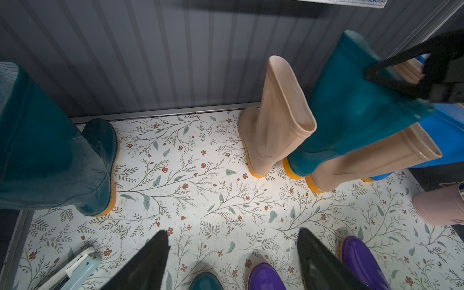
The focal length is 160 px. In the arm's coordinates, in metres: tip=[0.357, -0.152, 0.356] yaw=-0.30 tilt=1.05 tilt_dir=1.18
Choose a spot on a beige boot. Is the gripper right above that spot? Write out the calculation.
Beige boot: at (274, 128)
Spot straight below the gripper: (210, 250)
Offset right in the picture ≈ 0.105 m
Offset up in the picture ≈ 0.185 m
Picture right, in the arm's axes = (cos(yaw), sin(yaw)) = (cos(-0.30), sin(-0.30)) = (0.955, -0.296)
Picture up, in the arm's axes = (-sin(yaw), cos(yaw)) = (0.296, 0.955)
Move = offset right × picture right + offset up × picture up = 0.105 × (0.955, -0.296) + 0.185 × (0.296, 0.955) = (0.155, 0.146) m
Goal = tip + move = (0.357, -0.152) + (0.155, 0.146) = (0.512, -0.006) m
Length of the move = √(0.155² + 0.146²) = 0.213 m
Lined up (within 0.02 m)? 0.213 ≥ 0.02, so no
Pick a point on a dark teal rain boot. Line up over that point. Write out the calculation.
Dark teal rain boot: at (360, 112)
Spot straight below the gripper: (210, 250)
Offset right in the picture ≈ 0.210 m
Offset up in the picture ≈ 0.164 m
Picture right, in the arm's axes = (cos(yaw), sin(yaw)) = (cos(-0.30), sin(-0.30)) = (0.955, -0.296)
Picture up, in the arm's axes = (-sin(yaw), cos(yaw)) = (0.296, 0.955)
Move = offset right × picture right + offset up × picture up = 0.210 × (0.955, -0.296) + 0.164 × (0.296, 0.955) = (0.249, 0.094) m
Goal = tip + move = (0.357, -0.152) + (0.249, 0.094) = (0.606, -0.058) m
Length of the move = √(0.249² + 0.094²) = 0.266 m
Lined up before moving (within 0.02 m)? 0.266 ≥ 0.02, so no
